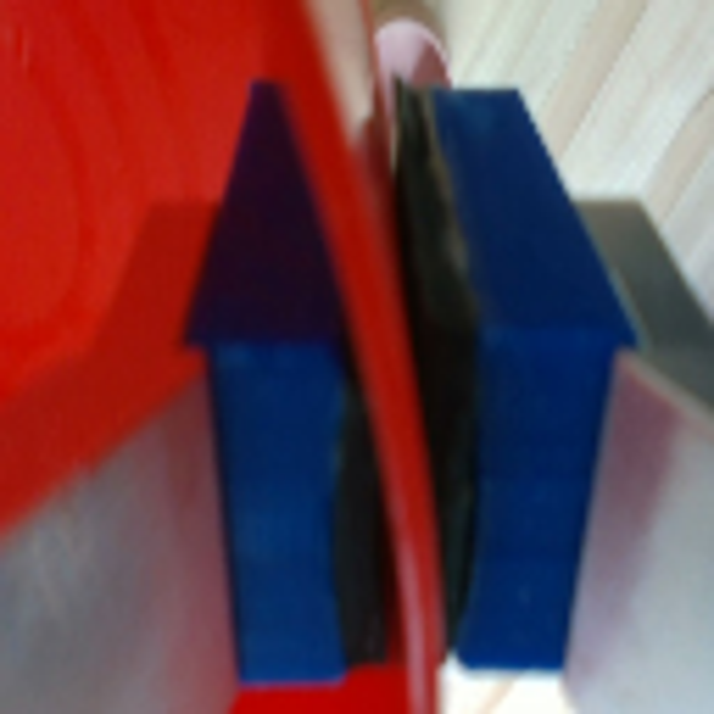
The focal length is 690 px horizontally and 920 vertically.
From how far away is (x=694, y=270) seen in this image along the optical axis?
61.6 cm

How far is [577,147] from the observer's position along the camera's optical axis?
0.595m

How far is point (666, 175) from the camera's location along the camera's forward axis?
1.938 ft

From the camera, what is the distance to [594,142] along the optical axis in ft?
1.944

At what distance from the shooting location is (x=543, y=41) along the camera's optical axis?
57.3 cm

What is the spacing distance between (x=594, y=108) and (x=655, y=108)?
49 millimetres

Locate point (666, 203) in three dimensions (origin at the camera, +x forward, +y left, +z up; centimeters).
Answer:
(60.0, -26.6, 9.8)

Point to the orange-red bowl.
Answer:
(114, 225)

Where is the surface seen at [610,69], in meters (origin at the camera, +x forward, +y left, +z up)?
(0.575, -0.209, 0.177)

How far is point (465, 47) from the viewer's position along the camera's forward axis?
1.906 feet

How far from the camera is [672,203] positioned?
23.59 inches

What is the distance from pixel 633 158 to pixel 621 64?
0.197 feet

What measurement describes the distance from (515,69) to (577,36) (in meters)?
0.051

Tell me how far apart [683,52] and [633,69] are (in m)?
0.039

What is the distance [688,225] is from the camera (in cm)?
60.4
